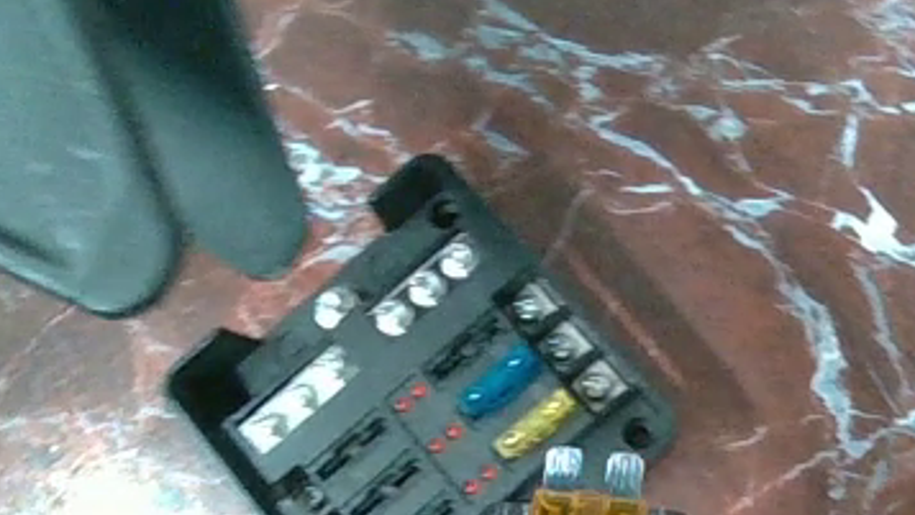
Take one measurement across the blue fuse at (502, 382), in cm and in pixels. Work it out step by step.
Real size: about 2.0 cm
Edges: (463, 415), (534, 356)
Size in the image = sqrt((534 - 463)^2 + (415 - 356)^2) = 92 px
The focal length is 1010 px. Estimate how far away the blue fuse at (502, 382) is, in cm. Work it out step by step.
Depth = focal length * real size / size in the image = 1010 * 2.0 / 92 = 22.0 cm
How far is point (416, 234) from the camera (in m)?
0.240
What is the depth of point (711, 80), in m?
0.261
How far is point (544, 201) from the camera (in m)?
0.260
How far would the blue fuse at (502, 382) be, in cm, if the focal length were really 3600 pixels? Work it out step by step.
Depth = focal length * real size / size in the image = 3600 * 2.0 / 92 = 78.3 cm
